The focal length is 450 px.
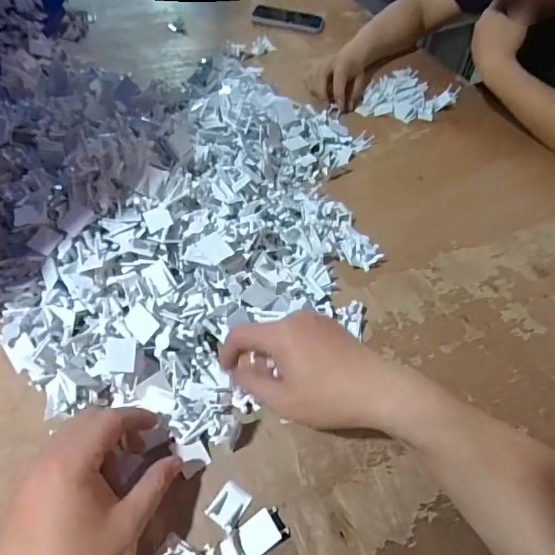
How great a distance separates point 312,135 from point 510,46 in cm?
35.3

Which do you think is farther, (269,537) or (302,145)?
(302,145)

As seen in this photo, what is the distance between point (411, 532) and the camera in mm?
339

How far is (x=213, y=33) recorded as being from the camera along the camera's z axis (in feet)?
2.789

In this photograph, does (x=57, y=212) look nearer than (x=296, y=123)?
Yes

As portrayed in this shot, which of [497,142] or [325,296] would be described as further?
[497,142]

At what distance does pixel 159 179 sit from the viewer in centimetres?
43.9

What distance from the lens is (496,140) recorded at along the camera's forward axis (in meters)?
0.705

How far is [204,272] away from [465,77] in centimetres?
67.8

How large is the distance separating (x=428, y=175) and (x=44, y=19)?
689 millimetres

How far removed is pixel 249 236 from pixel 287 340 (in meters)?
0.158

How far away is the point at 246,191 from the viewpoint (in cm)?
48.6

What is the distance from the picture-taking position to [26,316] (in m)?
0.405

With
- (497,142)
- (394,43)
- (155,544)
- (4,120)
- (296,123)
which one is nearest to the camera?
(155,544)

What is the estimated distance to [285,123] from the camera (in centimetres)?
59.8

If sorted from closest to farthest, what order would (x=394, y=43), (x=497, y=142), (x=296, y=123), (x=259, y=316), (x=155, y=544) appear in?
(x=155, y=544)
(x=259, y=316)
(x=296, y=123)
(x=497, y=142)
(x=394, y=43)

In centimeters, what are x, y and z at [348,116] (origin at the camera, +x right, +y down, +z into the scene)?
(11.2, -25.5, 70.7)

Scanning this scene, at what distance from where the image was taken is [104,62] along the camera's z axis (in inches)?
29.41

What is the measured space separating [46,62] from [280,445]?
0.647 meters

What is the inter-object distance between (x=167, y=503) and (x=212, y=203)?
0.926 ft

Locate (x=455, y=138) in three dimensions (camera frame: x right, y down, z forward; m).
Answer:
(0.288, -0.225, 0.716)

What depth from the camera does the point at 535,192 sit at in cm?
63.8

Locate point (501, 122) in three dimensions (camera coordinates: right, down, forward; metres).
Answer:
(0.363, -0.251, 0.717)
